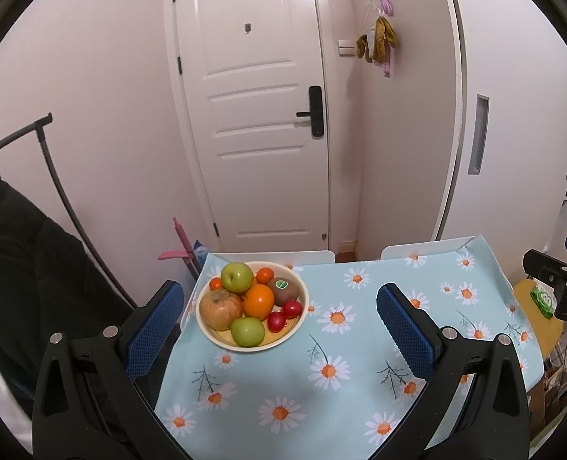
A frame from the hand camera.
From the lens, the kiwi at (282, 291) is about 0.387 meters away.
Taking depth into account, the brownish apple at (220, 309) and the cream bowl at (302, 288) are 0.149 meters apart.
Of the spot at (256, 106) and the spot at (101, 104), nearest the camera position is the spot at (101, 104).
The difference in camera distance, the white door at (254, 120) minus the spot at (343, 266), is 0.636 meters.
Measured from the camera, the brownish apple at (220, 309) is 0.333 meters away.
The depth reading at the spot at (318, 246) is 1.576 meters.
